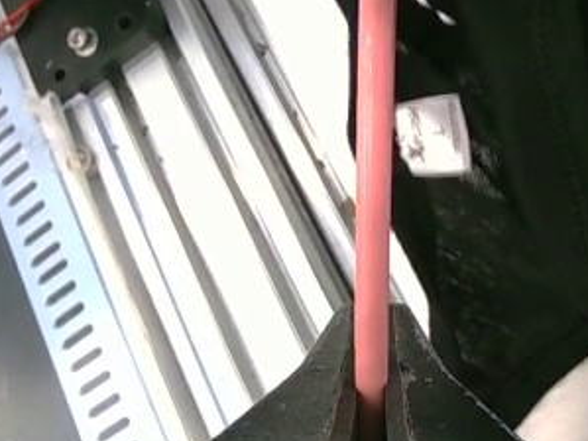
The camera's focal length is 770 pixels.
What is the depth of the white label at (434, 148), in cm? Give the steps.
Actual size ~ 2.2 cm
Edge pixels: (425, 100), (440, 175)
Apparent size = sqrt((440 - 425)**2 + (175 - 100)**2) = 76 px
Depth = focal length * actual size / apparent size = 770 * 2.2 / 76 = 22.3 cm
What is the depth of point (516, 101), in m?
0.20
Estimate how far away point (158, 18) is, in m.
0.34
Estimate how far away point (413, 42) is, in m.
0.22
